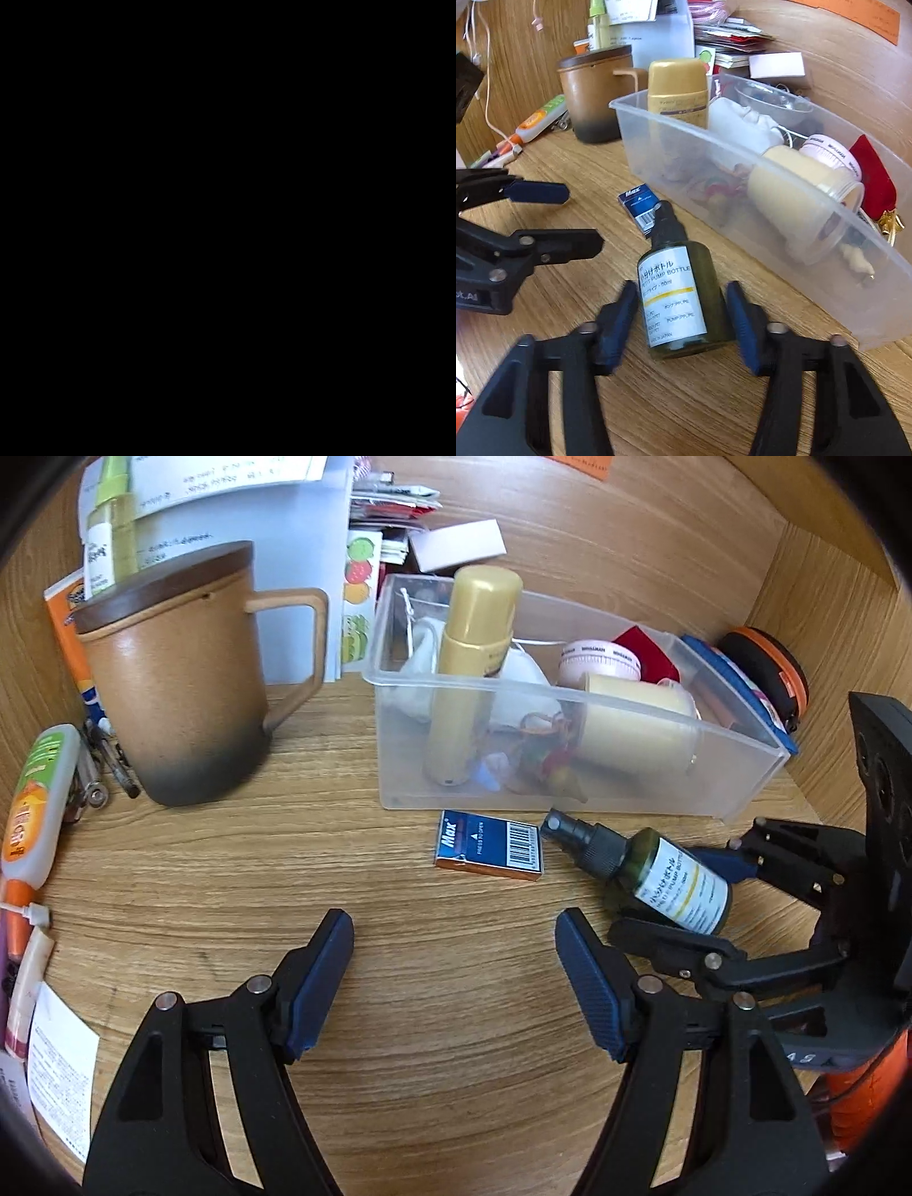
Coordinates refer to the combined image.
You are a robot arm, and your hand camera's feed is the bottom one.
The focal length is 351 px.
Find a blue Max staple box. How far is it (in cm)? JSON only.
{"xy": [490, 844], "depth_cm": 15.5}
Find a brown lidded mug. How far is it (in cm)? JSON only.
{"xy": [181, 684], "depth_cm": 9.7}
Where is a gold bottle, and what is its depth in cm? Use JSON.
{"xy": [470, 667], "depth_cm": 12.0}
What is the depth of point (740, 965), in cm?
8.7
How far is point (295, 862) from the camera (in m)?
0.140
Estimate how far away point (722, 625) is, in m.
0.344
